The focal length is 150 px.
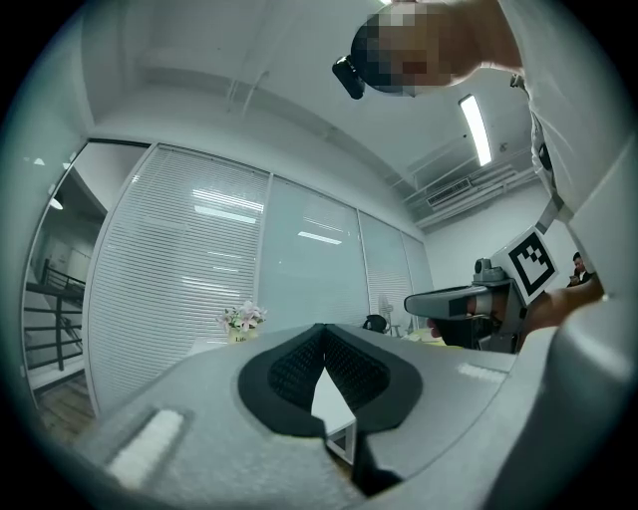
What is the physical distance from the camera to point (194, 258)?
0.77 metres

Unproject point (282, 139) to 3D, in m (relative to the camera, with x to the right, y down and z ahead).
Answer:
(-0.429, -1.300, 1.464)

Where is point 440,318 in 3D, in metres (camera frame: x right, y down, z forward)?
(0.142, 0.077, 0.141)

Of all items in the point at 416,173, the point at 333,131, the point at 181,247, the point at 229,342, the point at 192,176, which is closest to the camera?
the point at 229,342

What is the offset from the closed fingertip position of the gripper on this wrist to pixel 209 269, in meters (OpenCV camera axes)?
(-0.689, 0.050, 0.698)

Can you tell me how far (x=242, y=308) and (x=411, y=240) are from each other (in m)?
2.82

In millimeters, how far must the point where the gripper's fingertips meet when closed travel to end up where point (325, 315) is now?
1122

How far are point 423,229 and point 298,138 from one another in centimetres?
309.1

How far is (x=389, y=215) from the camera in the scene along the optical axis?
2.24 metres

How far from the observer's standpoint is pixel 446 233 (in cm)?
258.9

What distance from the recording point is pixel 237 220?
990 millimetres

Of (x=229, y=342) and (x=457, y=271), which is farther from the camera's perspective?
(x=457, y=271)

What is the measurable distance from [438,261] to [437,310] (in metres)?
3.38

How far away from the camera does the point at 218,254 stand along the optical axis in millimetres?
862

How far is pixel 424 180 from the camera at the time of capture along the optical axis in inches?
93.44

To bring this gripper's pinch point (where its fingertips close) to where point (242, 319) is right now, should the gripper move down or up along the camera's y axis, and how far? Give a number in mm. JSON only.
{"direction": "down", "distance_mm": 180}

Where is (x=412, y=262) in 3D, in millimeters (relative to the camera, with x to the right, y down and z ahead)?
(1531, 161, 2269)

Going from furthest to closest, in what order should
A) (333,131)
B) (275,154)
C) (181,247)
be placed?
(333,131), (275,154), (181,247)

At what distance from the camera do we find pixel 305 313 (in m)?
1.06

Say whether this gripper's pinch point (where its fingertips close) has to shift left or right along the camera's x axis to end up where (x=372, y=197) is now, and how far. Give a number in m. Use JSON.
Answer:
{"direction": "right", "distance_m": 0.777}

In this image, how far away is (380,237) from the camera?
74.96 inches

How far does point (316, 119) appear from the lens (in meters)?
1.62

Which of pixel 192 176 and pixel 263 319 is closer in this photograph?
pixel 263 319

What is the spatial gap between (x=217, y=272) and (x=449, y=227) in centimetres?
380.2

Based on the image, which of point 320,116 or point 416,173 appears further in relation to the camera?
point 416,173

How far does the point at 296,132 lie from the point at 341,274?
1845 mm

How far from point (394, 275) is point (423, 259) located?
4.256 feet
